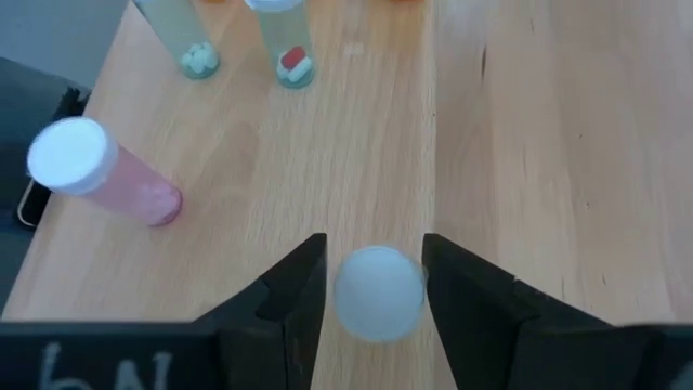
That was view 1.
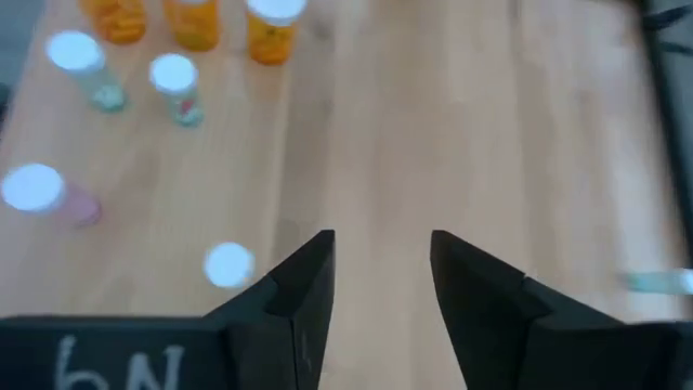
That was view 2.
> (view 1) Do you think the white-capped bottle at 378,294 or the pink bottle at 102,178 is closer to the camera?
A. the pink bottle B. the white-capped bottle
B.
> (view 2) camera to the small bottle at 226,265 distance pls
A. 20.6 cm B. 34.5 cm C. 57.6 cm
A.
